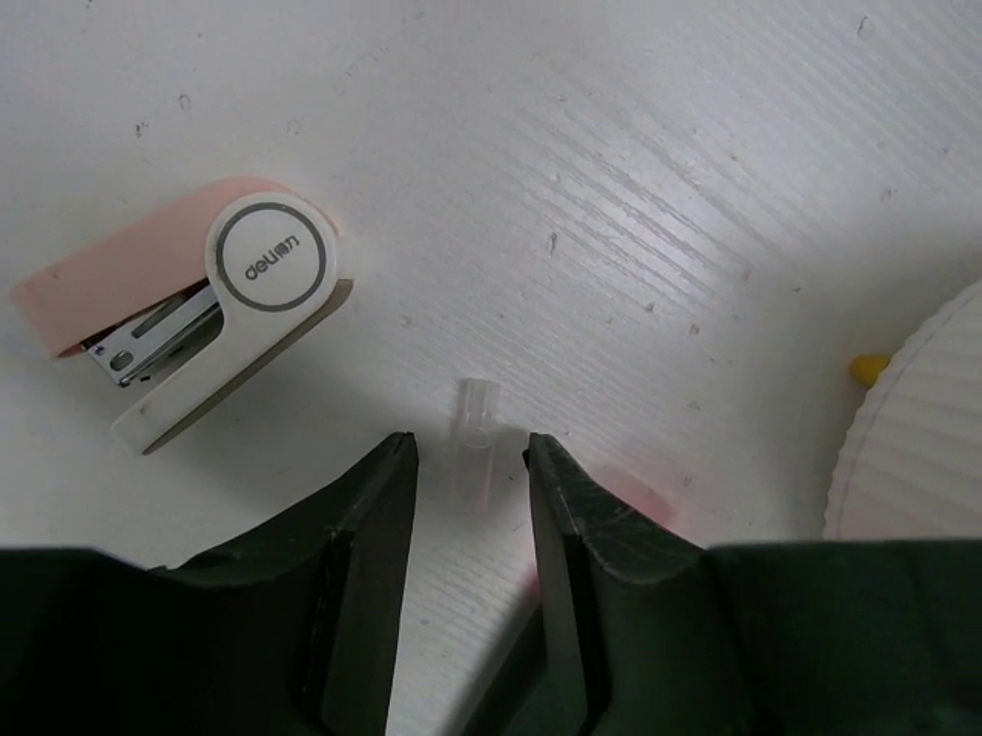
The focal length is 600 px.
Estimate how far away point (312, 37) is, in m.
0.133
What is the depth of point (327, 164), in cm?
13.8
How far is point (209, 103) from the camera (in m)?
0.133
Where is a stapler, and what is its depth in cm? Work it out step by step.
Position in the image: (203, 290)
Endpoints: (95, 361), (307, 202)
Apparent span = sqrt((307 - 95)^2 + (361 - 202)^2) = 265 px
True span ≈ 5.5 cm
Depth = focal length * true span / apparent span = 600 * 5.5 / 265 = 12.5 cm
